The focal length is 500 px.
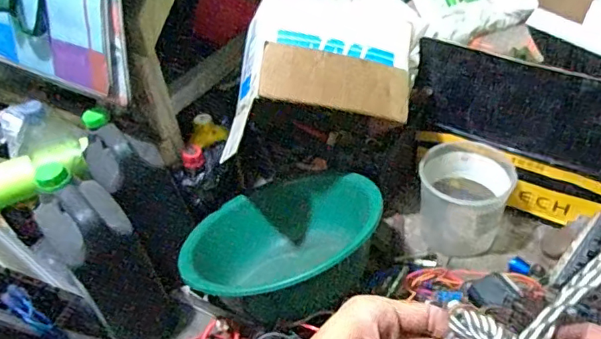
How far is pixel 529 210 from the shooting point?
3.323 feet

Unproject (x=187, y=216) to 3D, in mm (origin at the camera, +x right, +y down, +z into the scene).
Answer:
(-219, 91, 971)

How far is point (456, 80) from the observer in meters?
0.961

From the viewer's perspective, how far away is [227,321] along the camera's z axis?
33.94 inches

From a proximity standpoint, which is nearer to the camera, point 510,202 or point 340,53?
point 340,53

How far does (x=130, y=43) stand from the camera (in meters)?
0.792

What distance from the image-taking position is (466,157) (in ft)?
3.299

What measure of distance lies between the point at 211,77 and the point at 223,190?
0.255 meters

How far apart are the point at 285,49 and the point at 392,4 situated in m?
0.477

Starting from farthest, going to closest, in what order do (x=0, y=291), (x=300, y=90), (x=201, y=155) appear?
1. (x=201, y=155)
2. (x=300, y=90)
3. (x=0, y=291)

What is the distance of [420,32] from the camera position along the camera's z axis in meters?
1.100

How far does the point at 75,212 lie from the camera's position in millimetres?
724

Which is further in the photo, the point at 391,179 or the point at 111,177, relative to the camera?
the point at 391,179

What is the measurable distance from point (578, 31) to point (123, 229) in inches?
31.44

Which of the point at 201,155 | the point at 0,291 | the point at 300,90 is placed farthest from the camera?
the point at 201,155

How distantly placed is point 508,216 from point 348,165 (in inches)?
13.58

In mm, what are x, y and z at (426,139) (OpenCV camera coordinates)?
(259, -61, 1031)

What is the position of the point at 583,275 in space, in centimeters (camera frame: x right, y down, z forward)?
(50.2, 18.7, 89.1)

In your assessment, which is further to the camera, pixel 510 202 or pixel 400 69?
pixel 510 202

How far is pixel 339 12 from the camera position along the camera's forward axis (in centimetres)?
87.5

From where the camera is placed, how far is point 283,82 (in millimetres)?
811

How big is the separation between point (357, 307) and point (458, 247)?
0.741m

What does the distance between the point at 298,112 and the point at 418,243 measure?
0.370 meters
